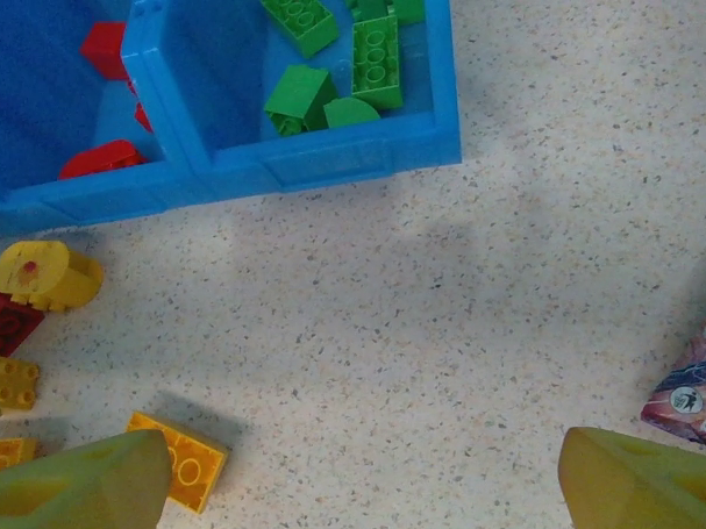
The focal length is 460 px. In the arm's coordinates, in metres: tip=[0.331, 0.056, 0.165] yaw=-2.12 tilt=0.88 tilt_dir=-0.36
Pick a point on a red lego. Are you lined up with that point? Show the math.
Red lego: pixel (9, 322)
Going straight down, the gripper lands at: (431, 466)
Gap right in the image: about -0.279 m
Gap up in the image: about 0.094 m
Image right, in the arm's axes = (cos(yaw), sin(yaw)) = (cos(-2.12), sin(-2.12)) = (-0.522, -0.853)
Image up, in the arm's axes = (-sin(yaw), cos(yaw)) = (0.853, -0.522)
Move = gap right * image right + gap up * image up = -0.279 * (-0.522, -0.853) + 0.094 * (0.853, -0.522) = (0.226, 0.189) m
Target = tip + move = (0.331, 0.056) + (0.226, 0.189) = (0.557, 0.245) m
Distance to move = sqrt(0.226^2 + 0.189^2) = 0.295 m
Lined up (within 0.02 m)? 0.295 >= 0.02, so no
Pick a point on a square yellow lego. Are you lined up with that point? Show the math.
Square yellow lego: pixel (198, 458)
Going straight down, the gripper lands at: (431, 466)
Gap right in the image: about -0.121 m
Gap up in the image: about 0.004 m
Image right, in the arm's axes = (cos(yaw), sin(yaw)) = (cos(-2.12), sin(-2.12)) = (-0.522, -0.853)
Image up, in the arm's axes = (-sin(yaw), cos(yaw)) = (0.853, -0.522)
Move = gap right * image right + gap up * image up = -0.121 * (-0.522, -0.853) + 0.004 * (0.853, -0.522) = (0.067, 0.101) m
Target = tip + move = (0.331, 0.056) + (0.067, 0.101) = (0.398, 0.157) m
Distance to move = sqrt(0.067^2 + 0.101^2) = 0.121 m
Lined up (within 0.02 m)? 0.121 >= 0.02, so no
